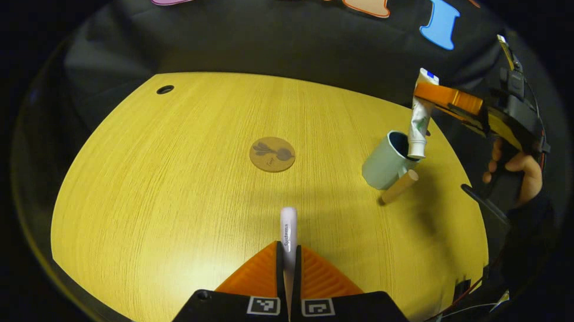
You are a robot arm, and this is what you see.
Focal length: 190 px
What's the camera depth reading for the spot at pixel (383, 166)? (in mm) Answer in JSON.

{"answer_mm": 291}

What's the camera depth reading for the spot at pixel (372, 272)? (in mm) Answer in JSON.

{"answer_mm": 225}

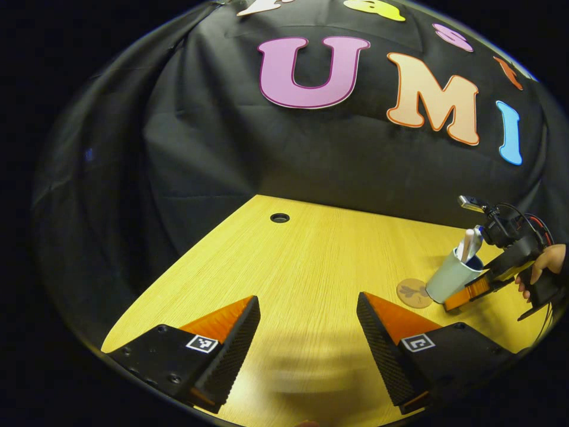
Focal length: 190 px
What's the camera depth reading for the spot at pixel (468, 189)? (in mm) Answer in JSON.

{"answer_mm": 396}

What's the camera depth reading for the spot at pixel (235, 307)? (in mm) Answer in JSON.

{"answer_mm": 118}

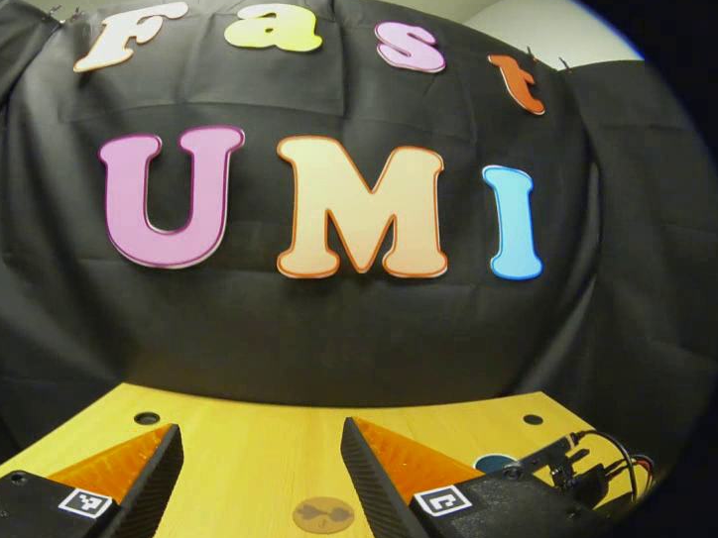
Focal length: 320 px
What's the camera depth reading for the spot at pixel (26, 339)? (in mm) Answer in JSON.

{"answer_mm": 371}

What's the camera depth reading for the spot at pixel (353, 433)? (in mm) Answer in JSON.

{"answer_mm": 128}

